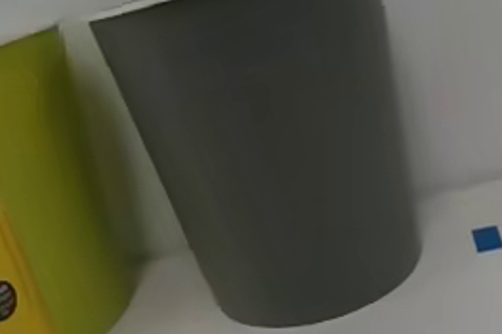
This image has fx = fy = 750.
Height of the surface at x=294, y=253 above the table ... 0.05 metres.
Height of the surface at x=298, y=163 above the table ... 0.11 metres.
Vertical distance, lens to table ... 0.25 metres.
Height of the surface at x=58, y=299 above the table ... 0.05 metres.
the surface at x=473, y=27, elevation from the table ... 0.13 metres.
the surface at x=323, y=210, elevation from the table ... 0.08 metres.
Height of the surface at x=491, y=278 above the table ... 0.00 metres.
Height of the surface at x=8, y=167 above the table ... 0.15 metres.
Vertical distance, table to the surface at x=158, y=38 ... 0.21 metres.
